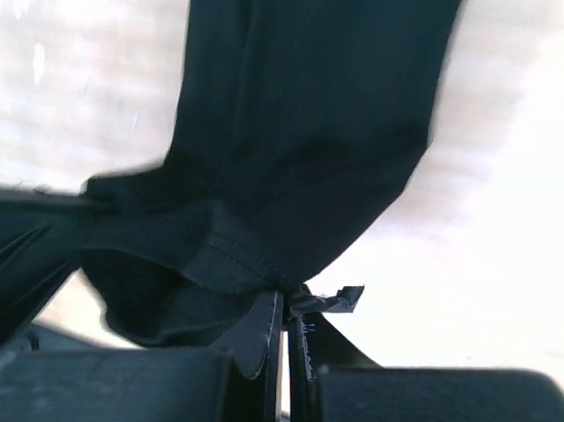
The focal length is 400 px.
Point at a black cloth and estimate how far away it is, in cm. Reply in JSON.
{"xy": [307, 96], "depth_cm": 23.9}
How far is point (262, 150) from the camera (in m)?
0.258
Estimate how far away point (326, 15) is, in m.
0.224
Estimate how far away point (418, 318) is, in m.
0.264
